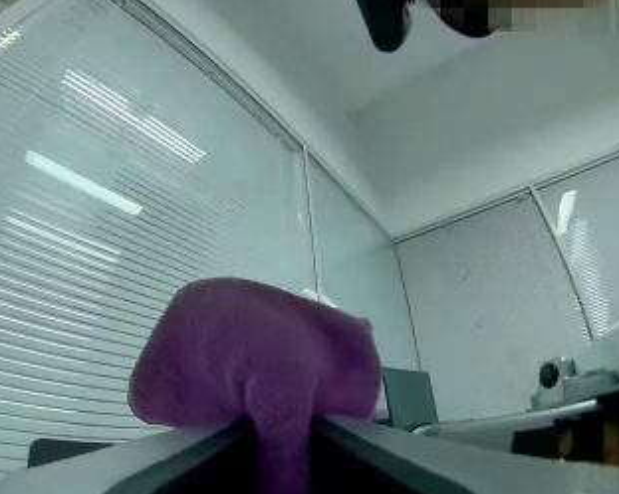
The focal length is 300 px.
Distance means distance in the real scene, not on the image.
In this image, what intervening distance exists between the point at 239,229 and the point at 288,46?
1.958 metres

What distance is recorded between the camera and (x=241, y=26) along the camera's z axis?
1540 mm

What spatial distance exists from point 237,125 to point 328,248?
0.687 metres

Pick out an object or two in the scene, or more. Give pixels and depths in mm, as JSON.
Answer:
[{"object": "cloth", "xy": [258, 373], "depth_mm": 99}]

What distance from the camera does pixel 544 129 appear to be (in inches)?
78.79

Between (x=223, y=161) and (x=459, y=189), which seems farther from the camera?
(x=459, y=189)

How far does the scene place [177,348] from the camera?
110mm

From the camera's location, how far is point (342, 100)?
2.912 meters

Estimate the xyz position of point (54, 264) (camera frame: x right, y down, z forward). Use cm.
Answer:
(-46.6, 2.5, 43.8)

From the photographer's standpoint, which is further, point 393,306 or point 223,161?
point 393,306

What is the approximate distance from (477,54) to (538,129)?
1.095 meters

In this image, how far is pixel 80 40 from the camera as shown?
2.092 ft

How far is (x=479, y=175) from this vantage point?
220.6cm

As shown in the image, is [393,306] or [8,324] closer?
[8,324]

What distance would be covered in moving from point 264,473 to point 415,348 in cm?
219.8

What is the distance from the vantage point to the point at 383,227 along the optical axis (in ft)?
7.726

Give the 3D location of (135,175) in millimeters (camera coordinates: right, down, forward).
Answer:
(-430, -187, 674)

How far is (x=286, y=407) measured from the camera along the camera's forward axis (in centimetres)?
9.3
